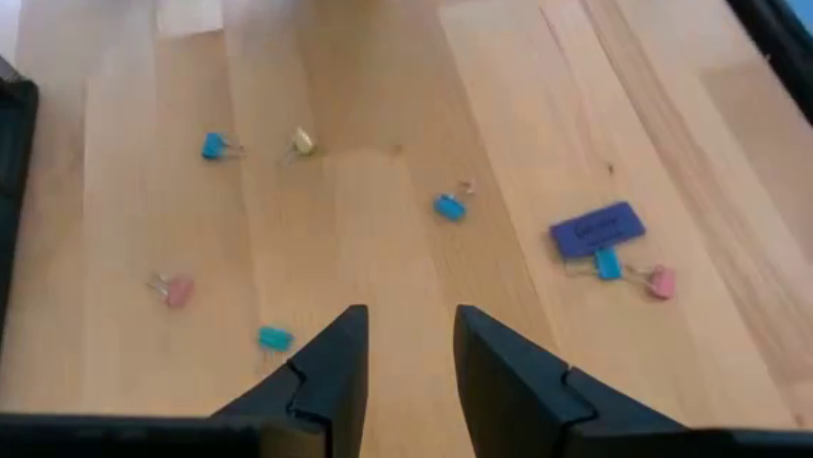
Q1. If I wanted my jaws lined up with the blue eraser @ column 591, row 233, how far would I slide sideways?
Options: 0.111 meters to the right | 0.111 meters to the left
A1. 0.111 meters to the right

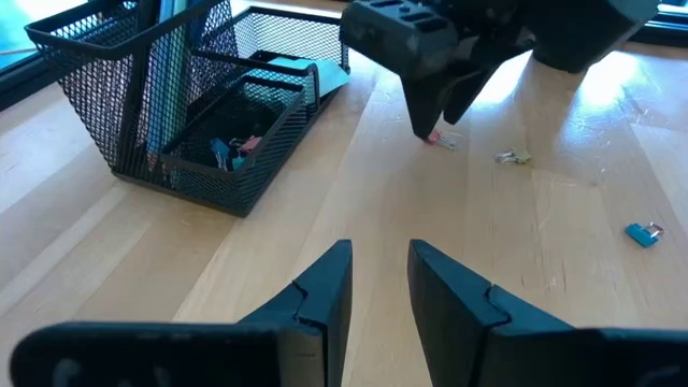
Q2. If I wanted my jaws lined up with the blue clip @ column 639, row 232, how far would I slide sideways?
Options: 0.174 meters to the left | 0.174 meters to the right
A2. 0.174 meters to the right

